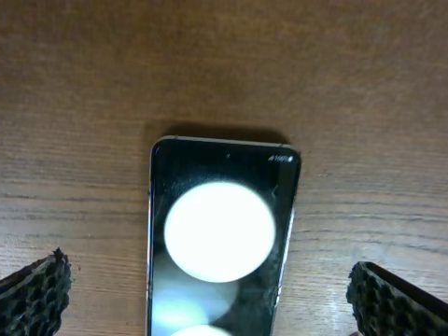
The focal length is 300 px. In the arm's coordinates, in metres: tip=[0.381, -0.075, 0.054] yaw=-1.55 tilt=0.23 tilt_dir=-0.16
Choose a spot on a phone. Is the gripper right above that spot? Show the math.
Phone: pixel (225, 181)
Going straight down, the gripper lands at: (209, 211)
Gap right in the image ≈ 0.008 m
Gap up in the image ≈ 0.016 m
Image right, in the arm's axes = (cos(yaw), sin(yaw)) = (cos(-1.55), sin(-1.55)) = (0.021, -1.000)
Image up, in the arm's axes = (-sin(yaw), cos(yaw)) = (1.000, 0.021)
Move = gap right * image right + gap up * image up = 0.008 * (0.021, -1.000) + 0.016 * (1.000, 0.021) = (0.016, -0.008) m
New position = tip + move = (0.381, -0.075) + (0.016, -0.008) = (0.397, -0.083) m
Distance to move = sqrt(0.016^2 + (-0.008)^2) = 0.018 m
Lined up (within 0.02 m)? 0.018 < 0.02, so yes
